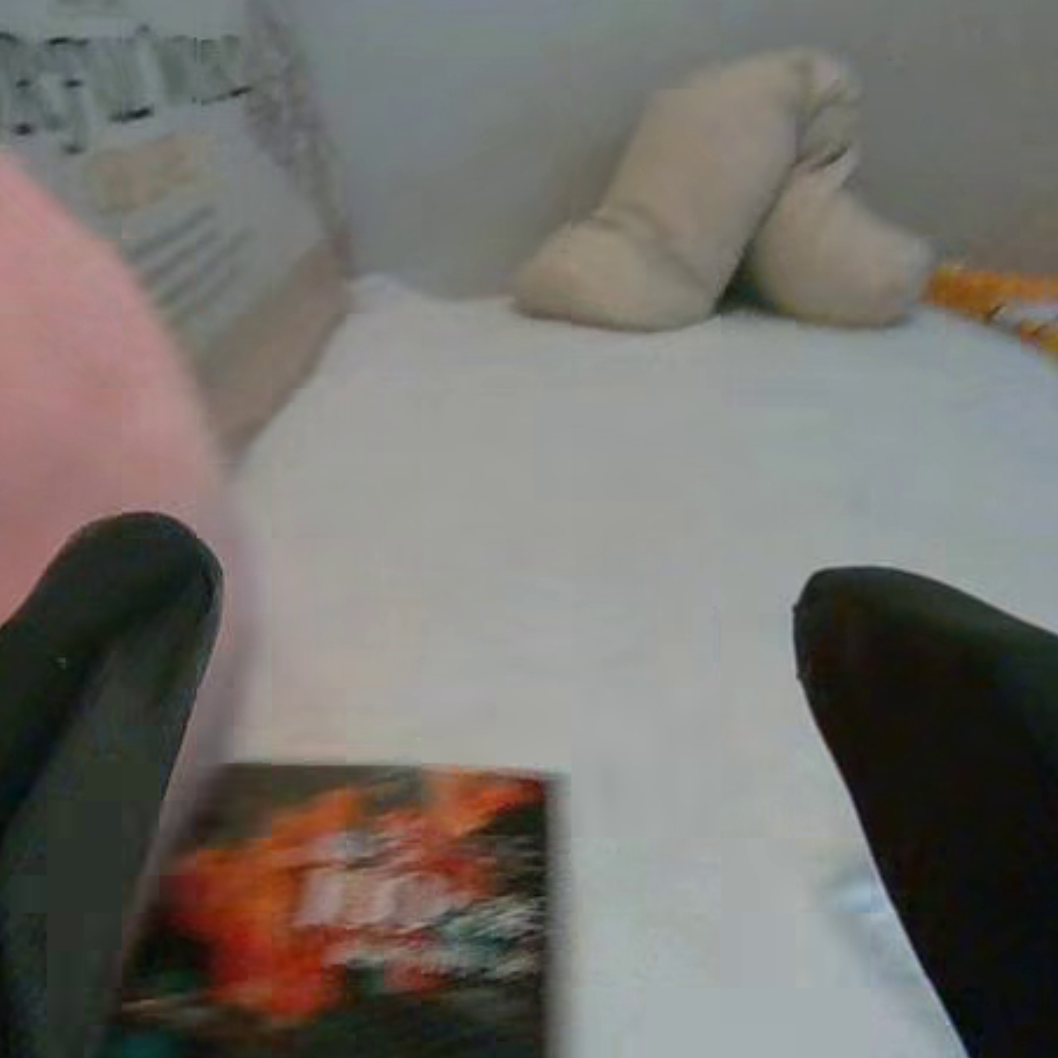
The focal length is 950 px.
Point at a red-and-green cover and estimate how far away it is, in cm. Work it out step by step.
Pixel: (340, 925)
Endpoints: (153, 912), (551, 912)
Apparent size = 551 - 153 = 398 px
Actual size ≈ 14.0 cm
Distance = focal length * actual size / apparent size = 950 * 14.0 / 398 = 33.4 cm
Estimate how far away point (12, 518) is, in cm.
24.2
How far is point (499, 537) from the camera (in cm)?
61.2
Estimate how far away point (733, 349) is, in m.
0.997
